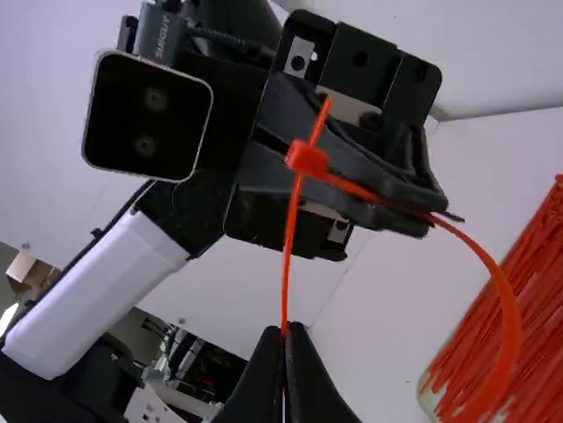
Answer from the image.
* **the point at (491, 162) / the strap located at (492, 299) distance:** 10.9 in
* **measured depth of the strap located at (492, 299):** 18.0 in
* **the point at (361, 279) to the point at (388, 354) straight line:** 9.0 in
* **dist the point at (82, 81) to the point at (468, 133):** 32.8 in
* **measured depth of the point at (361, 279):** 31.4 in
